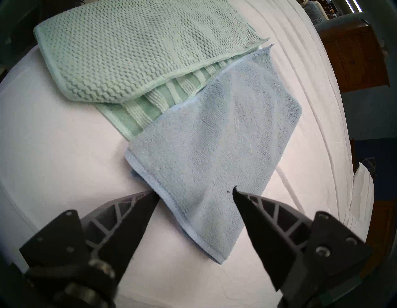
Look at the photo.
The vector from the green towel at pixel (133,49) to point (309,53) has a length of 49.7cm.
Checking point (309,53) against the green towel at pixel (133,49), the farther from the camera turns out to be point (309,53).
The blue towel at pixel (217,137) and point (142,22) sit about 13.6cm from each other.
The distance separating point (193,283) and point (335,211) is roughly 59.5cm.
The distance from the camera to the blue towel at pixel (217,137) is 15.3cm.
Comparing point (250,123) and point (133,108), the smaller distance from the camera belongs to point (133,108).
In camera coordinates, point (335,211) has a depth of 44.5cm.
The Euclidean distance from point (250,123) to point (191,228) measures 13.3cm.
